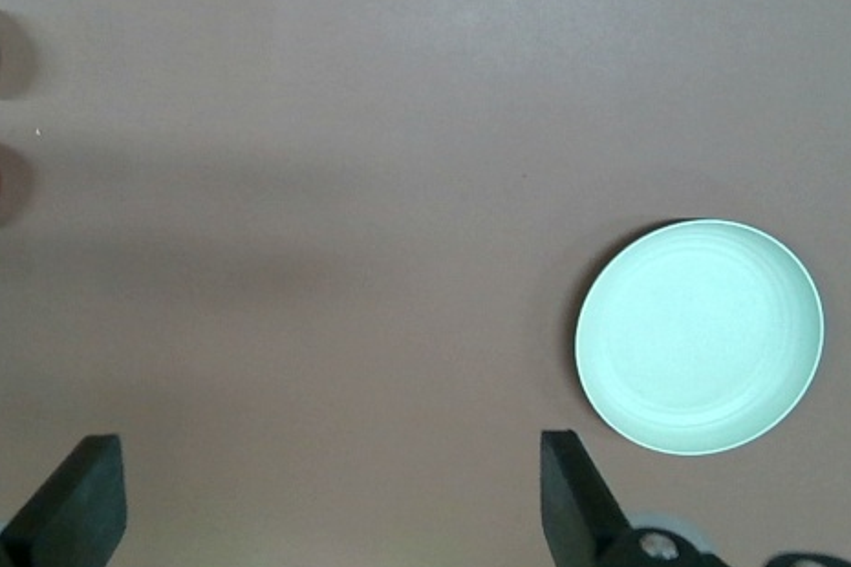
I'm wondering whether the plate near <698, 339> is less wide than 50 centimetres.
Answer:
Yes.
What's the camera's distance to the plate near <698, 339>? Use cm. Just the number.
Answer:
66.0
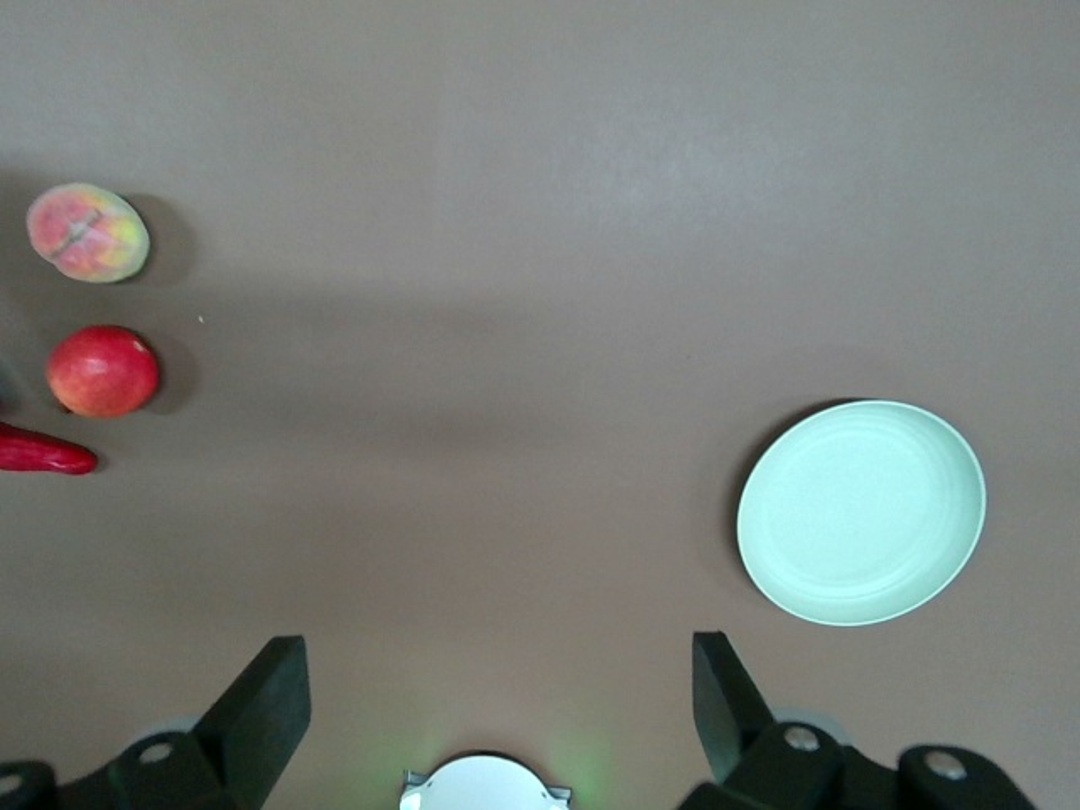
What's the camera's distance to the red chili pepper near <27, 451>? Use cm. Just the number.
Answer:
57.2
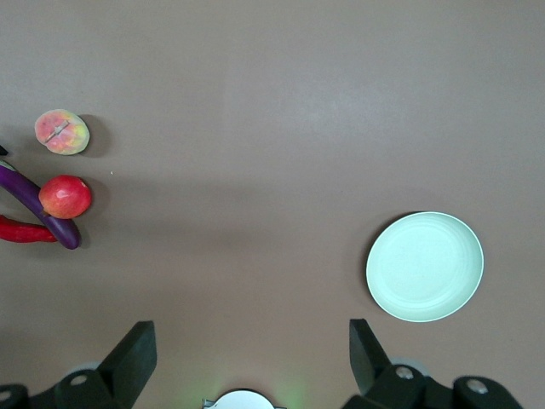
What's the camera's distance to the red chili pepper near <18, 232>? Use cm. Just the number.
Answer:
60.4
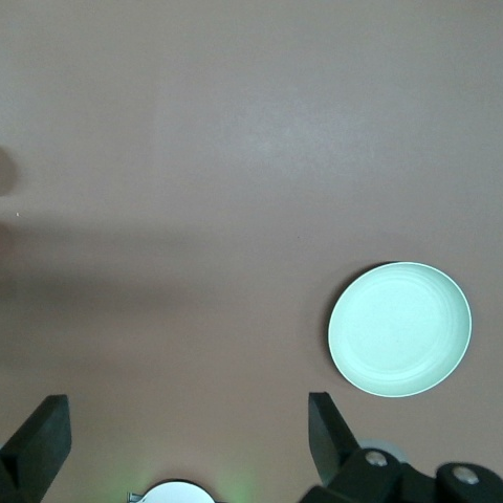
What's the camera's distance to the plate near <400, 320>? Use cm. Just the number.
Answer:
65.3
